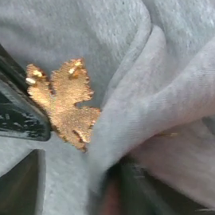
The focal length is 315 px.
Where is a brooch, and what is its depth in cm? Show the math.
Pixel: (63, 102)
Edges: (54, 71), (80, 149)
Span in the image = √((80 - 54)² + (149 - 71)²) = 82 px
Physical span ≈ 4.0 cm
Depth = focal length × physical span / span in the image = 315 × 4.0 / 82 = 15.4 cm
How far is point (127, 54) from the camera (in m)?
0.203
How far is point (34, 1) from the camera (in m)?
0.247
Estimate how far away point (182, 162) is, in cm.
16.1
